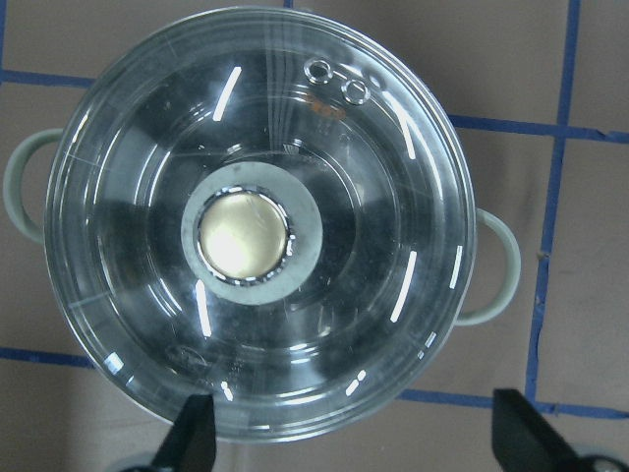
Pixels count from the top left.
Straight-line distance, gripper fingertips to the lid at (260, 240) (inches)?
3
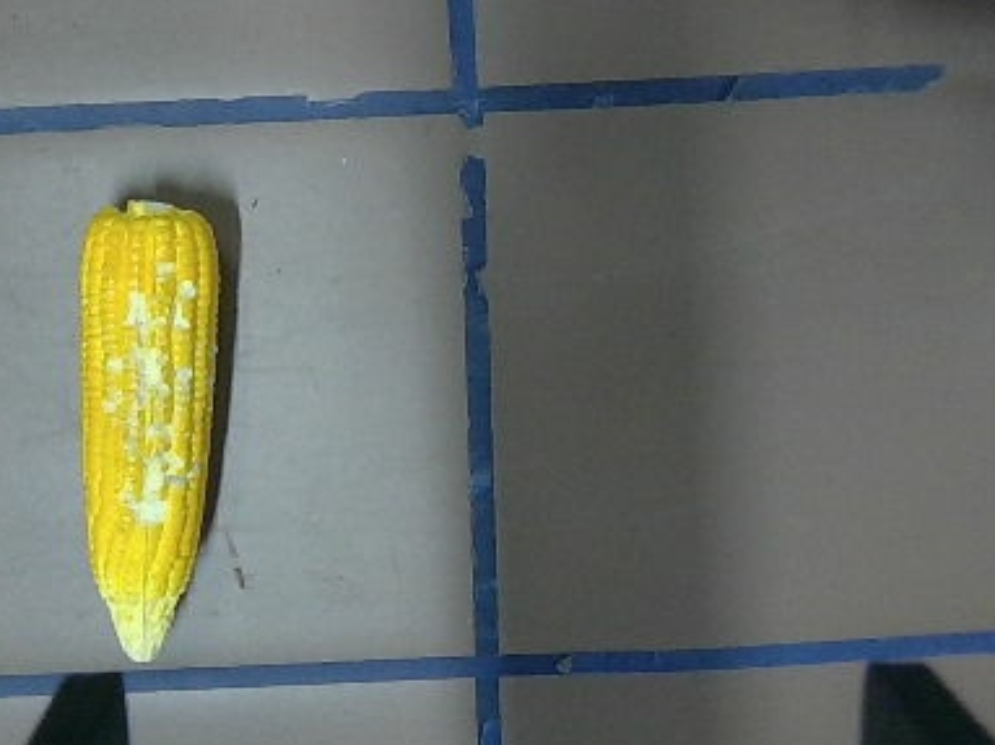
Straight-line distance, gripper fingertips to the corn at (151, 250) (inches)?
12
